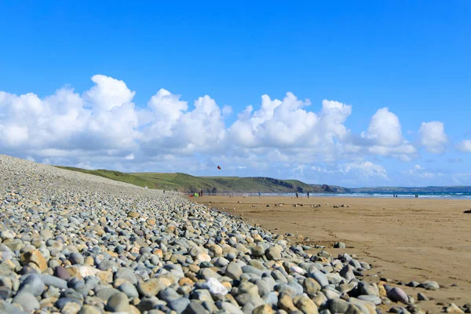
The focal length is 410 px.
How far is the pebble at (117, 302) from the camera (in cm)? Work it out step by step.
Edge pixels: (106, 303), (129, 303)
Physical size: about 23.5 cm
Size in the image = 129 - 106 = 23 px
Depth = focal length * physical size / size in the image = 410 * 23.5 / 23 = 418.9 cm
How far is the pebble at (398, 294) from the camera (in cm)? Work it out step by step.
Edge pixels: (387, 293), (408, 298)
Physical size: about 30.7 cm
Size in the image = sqrt((408 - 387)^2 + (298 - 293)^2) = 22 px
Depth = focal length * physical size / size in the image = 410 * 30.7 / 22 = 572.1 cm
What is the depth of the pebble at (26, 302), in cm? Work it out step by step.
Edge pixels: (16, 294), (38, 308)
Physical size: about 24.9 cm
Size in the image = sqrt((38 - 16)^2 + (308 - 294)^2) = 26 px
Depth = focal length * physical size / size in the image = 410 * 24.9 / 26 = 392.7 cm
